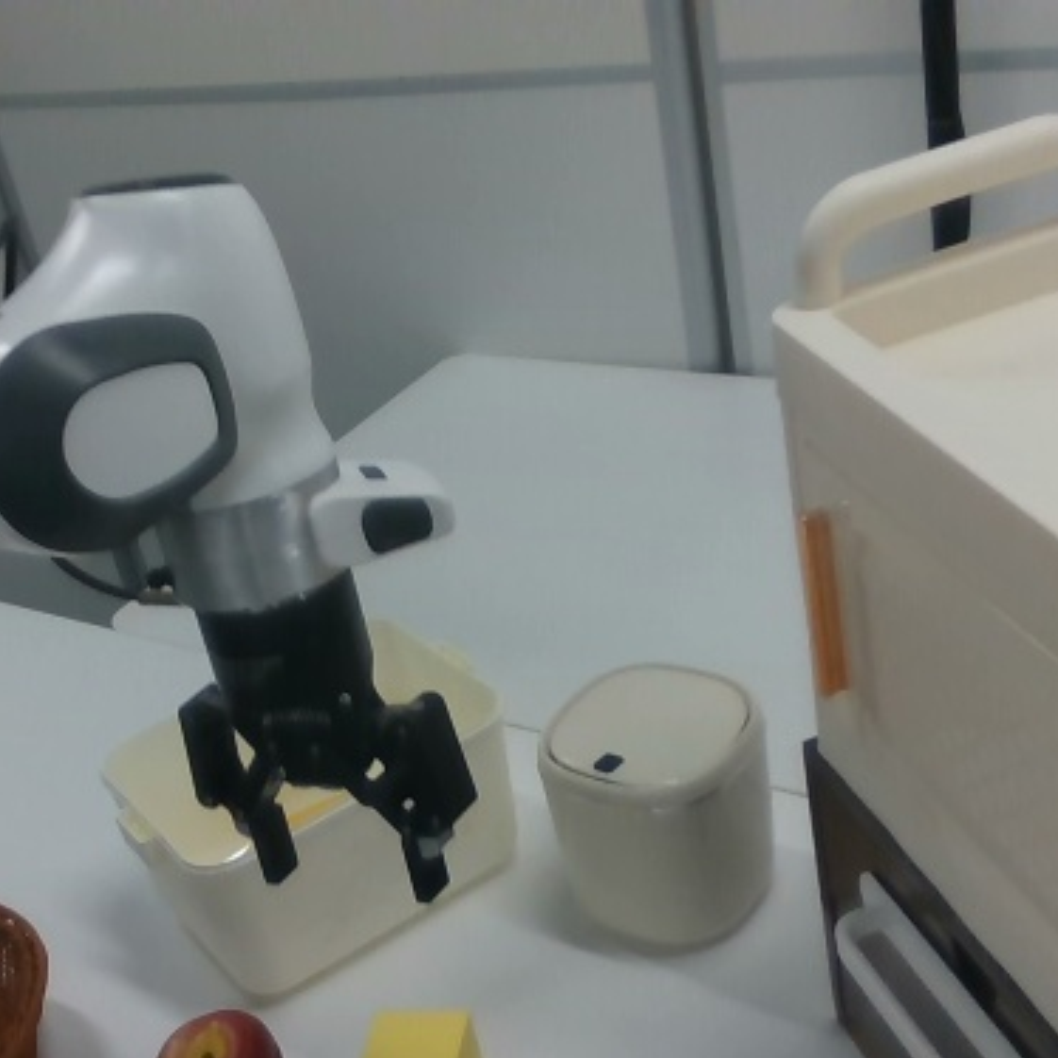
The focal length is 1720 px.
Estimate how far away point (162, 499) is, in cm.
67.8
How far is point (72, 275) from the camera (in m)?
0.67
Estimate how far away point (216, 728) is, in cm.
84.1
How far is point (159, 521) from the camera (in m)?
0.74
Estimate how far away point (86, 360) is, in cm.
64.5
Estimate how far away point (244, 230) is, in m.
0.70
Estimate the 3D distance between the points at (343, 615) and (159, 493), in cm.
12.7
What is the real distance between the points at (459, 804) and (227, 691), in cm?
11.8
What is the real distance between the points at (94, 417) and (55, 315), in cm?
4.5
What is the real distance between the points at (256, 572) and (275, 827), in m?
0.18
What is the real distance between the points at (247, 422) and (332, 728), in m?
0.16
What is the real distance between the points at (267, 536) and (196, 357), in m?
0.09
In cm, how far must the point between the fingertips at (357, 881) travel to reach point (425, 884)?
5.0
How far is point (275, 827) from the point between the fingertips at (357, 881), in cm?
5.1
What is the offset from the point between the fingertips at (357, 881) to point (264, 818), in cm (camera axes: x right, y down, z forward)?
-4.7, -3.0, 0.6
